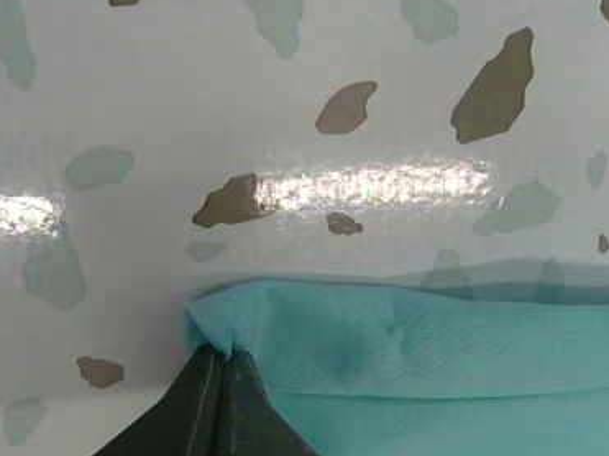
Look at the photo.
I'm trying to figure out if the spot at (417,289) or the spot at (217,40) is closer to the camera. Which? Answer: The spot at (217,40).
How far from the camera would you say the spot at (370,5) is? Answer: Roughly 125 mm.
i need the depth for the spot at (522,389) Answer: Roughly 164 mm.
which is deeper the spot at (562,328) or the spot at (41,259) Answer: The spot at (562,328).
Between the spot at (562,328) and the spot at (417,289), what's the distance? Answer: Roughly 38 mm.
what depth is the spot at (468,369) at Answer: Roughly 157 mm.
